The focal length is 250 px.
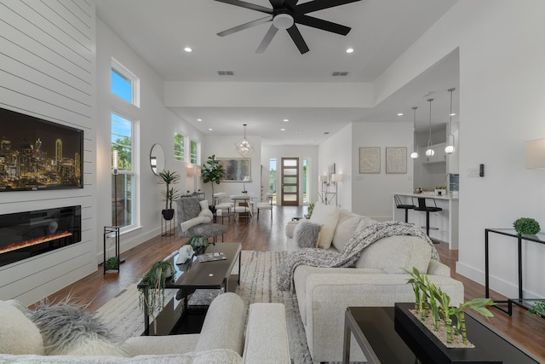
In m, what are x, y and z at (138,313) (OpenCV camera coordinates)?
(-1.20, 1.18, 2.26)

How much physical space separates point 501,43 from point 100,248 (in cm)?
555

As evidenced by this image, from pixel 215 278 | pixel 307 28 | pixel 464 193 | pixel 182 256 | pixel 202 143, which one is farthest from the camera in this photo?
pixel 202 143

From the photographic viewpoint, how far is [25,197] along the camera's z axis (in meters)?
2.37

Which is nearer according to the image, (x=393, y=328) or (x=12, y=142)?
(x=393, y=328)

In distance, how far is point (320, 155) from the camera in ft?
40.2

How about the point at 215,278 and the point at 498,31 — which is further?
the point at 498,31

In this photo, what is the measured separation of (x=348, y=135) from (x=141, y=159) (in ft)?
19.0

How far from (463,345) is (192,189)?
7939 millimetres

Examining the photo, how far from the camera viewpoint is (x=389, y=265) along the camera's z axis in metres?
1.65

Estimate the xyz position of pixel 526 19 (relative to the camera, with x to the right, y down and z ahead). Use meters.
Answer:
(2.48, -1.59, 2.46)

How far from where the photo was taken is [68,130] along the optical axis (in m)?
2.83

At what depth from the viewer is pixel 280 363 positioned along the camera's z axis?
0.66 meters

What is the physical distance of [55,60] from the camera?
8.71ft

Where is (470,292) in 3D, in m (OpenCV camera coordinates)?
(2.17, 1.21, 2.75)

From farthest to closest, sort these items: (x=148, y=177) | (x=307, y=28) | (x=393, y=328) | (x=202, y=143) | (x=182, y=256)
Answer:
(x=202, y=143)
(x=148, y=177)
(x=307, y=28)
(x=182, y=256)
(x=393, y=328)

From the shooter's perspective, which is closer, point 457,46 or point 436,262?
point 436,262

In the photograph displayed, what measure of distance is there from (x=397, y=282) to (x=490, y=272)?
7.74 feet

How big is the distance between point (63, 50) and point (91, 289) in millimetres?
2638

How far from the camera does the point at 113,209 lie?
13.6 ft

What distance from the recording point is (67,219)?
2846 mm

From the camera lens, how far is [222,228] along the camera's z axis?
4.15m

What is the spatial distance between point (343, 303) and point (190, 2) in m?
3.80
